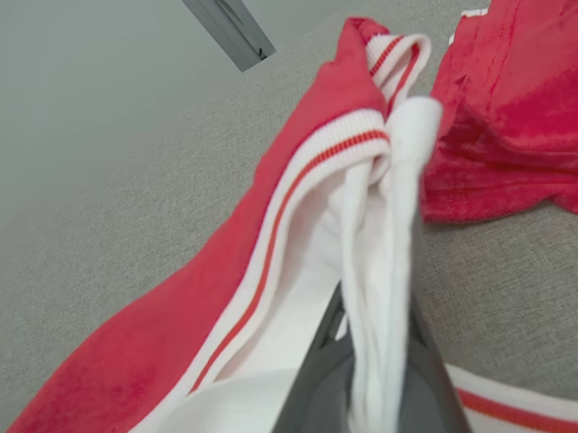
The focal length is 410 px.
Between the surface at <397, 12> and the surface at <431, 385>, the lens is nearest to the surface at <431, 385>.
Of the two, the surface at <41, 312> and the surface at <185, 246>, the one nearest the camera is the surface at <185, 246>.
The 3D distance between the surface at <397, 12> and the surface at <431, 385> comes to 294 mm.
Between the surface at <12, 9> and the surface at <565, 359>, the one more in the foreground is the surface at <565, 359>.
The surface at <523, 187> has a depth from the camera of 141 mm.
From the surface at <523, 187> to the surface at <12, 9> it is 685 mm.
